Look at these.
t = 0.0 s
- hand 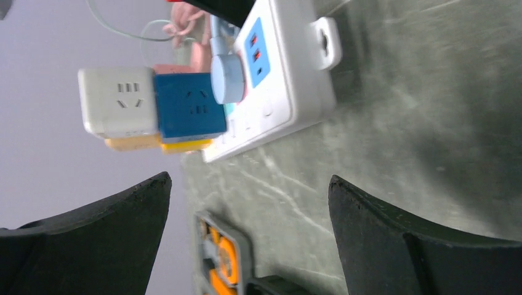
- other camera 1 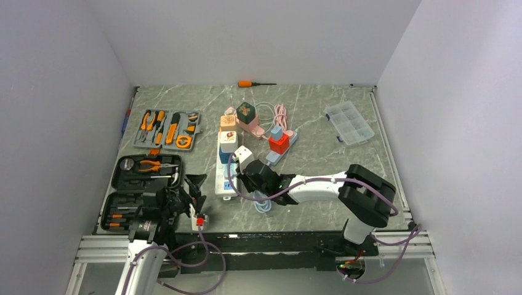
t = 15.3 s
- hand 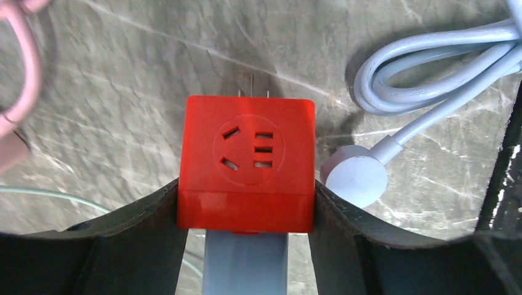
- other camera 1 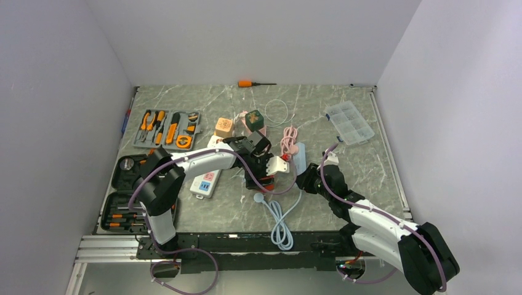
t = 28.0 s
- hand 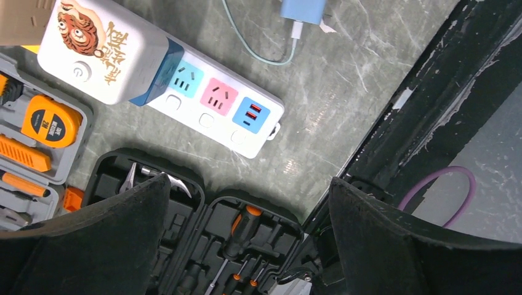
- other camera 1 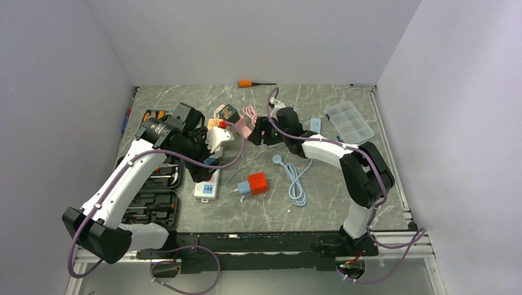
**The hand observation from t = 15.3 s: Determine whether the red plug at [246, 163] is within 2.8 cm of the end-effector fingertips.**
No

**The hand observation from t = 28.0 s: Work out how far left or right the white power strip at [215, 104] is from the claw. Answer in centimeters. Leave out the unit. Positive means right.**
-5

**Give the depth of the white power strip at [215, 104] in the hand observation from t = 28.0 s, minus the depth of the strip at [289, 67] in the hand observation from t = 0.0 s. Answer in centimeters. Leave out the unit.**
16

